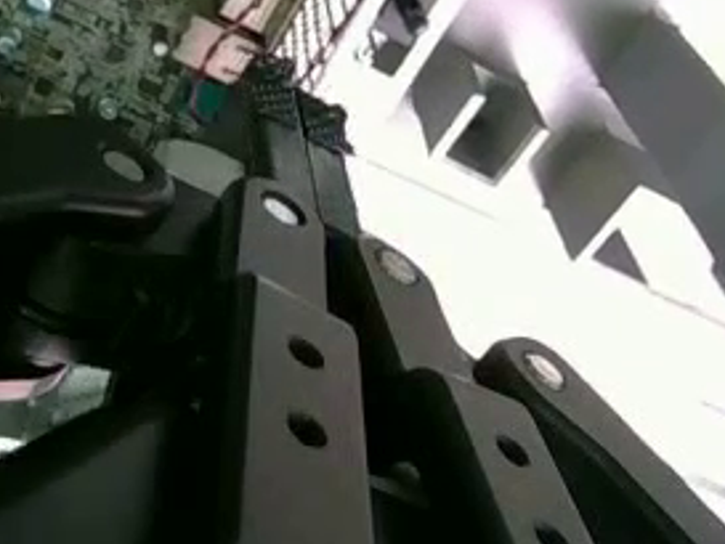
- extra camera distance point (713, 213) compared to point (115, 532) (millimetres): 236
- point (444, 269) range from camera (millimetres): 448
- depth to point (466, 407) (millimetres): 100
- point (240, 171) depth (millimetres): 135
- measured depth of point (112, 343) (millimetres): 108
